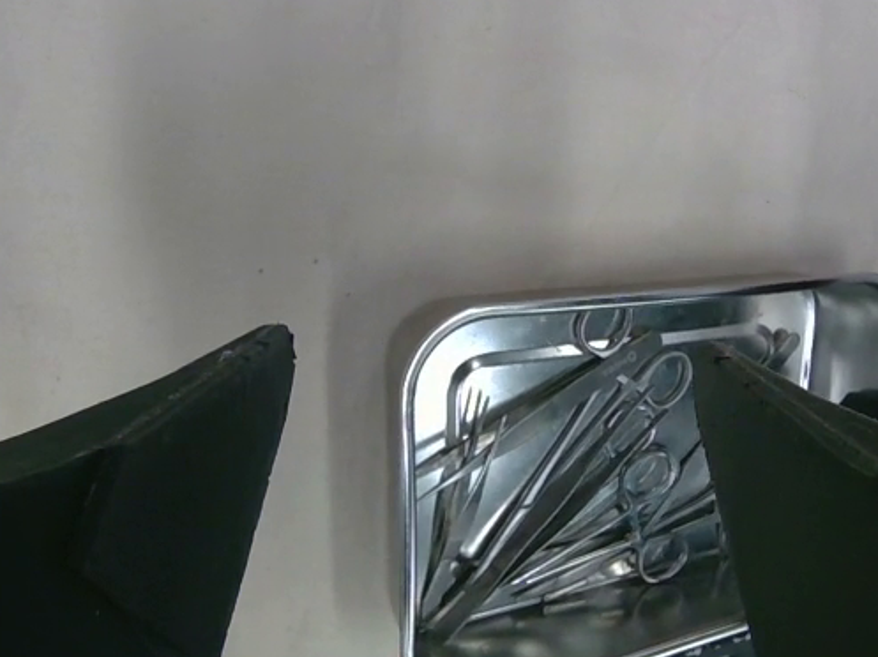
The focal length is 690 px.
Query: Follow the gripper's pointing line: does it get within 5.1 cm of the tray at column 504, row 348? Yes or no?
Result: no
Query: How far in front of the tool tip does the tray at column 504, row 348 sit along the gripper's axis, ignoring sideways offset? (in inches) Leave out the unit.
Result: 2.9
